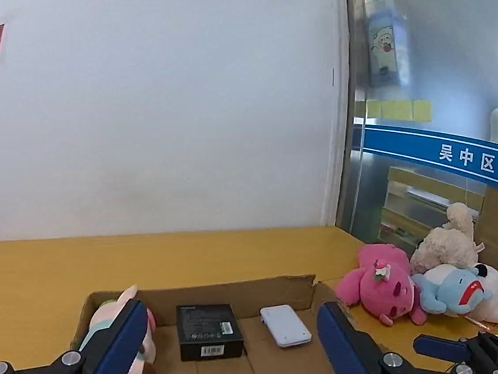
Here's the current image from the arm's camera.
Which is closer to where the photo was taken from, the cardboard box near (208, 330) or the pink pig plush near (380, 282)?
That's the cardboard box.

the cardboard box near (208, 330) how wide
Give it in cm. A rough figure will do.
Approximately 10 centimeters.

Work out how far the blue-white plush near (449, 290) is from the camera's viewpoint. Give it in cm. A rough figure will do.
Somewhere near 43 centimeters.

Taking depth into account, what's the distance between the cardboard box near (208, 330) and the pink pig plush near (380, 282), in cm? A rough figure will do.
My estimate is 35 centimeters.

